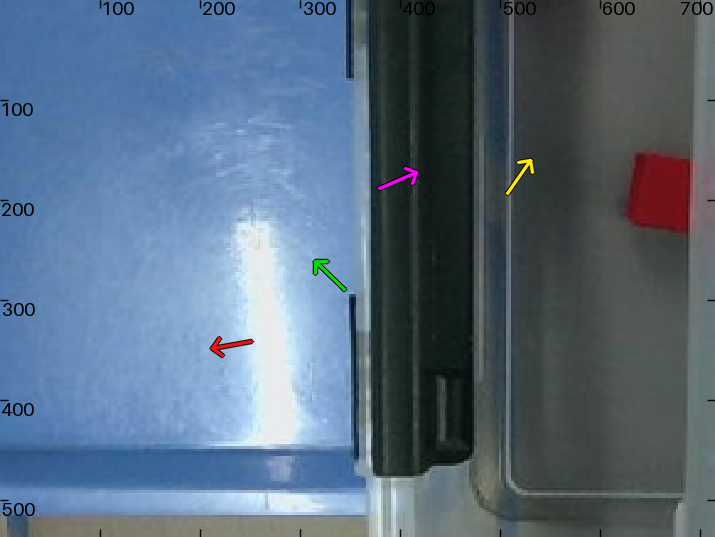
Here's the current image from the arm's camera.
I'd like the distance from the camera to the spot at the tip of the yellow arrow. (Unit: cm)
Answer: 49.1 centimeters
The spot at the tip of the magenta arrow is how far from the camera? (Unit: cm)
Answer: 33.1 centimeters
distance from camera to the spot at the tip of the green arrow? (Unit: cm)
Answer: 51.2 centimeters
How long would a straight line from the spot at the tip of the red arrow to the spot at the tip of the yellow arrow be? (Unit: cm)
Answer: 17.4 centimeters
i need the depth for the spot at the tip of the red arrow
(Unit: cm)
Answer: 52.4 centimeters
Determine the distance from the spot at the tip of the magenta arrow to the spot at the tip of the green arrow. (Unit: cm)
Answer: 18.7 centimeters
